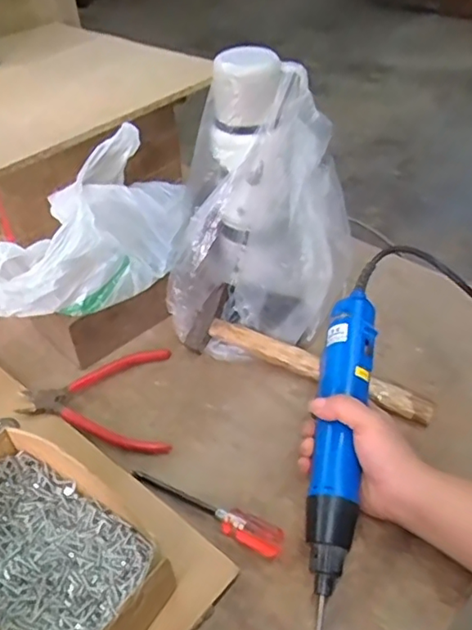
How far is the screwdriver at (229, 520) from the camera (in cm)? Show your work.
Edge pixels: (131, 472), (281, 547)
Physical size across the view ~ 13.2 cm
Size in pixels = sqrt((281 - 131)**2 + (547 - 472)**2) = 168 px
Focal length ~ 580 px
Depth = focal length * physical size / size in pixels = 580 * 13.2 / 168 = 45.6 cm
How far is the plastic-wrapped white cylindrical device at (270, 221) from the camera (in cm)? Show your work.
Edge pixels: (296, 62), (240, 359)
Physical size across the view ~ 28.6 cm
Size in pixels = sqrt((296 - 240)**2 + (359 - 62)**2) = 302 px
Depth = focal length * physical size / size in pixels = 580 * 28.6 / 302 = 54.9 cm
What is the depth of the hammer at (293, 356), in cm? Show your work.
Edge pixels: (208, 299), (429, 423)
Physical size across the view ~ 24.4 cm
Size in pixels = sqrt((429 - 208)**2 + (423 - 299)**2) = 253 px
Depth = focal length * physical size / size in pixels = 580 * 24.4 / 253 = 55.9 cm
